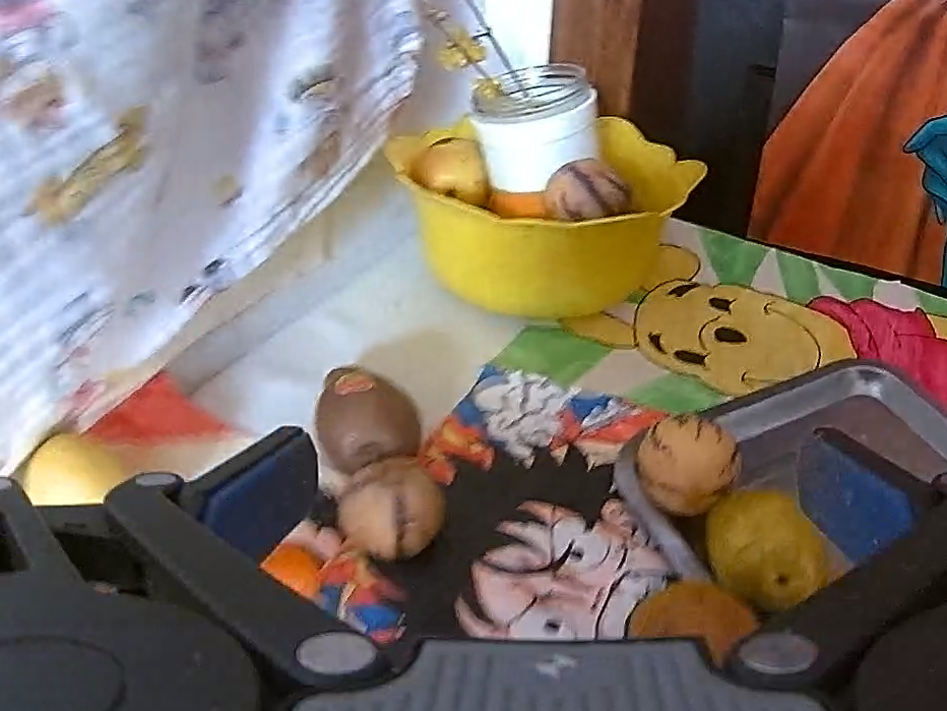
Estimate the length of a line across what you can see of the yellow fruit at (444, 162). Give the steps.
Physical span ≈ 5.1 cm
Endpoints: (419, 154), (486, 177)
Span in pixels = √((486 - 419)² + (177 - 154)²) = 71 px
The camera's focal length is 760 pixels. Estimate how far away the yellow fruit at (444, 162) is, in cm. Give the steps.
Depth = focal length × physical span / span in pixels = 760 × 5.1 / 71 = 54.6 cm
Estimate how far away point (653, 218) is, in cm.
47.7
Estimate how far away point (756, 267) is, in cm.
61.5
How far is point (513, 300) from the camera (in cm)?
50.1
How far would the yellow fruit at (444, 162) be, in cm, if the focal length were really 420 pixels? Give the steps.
Depth = focal length × physical span / span in pixels = 420 × 5.1 / 71 = 30.2 cm
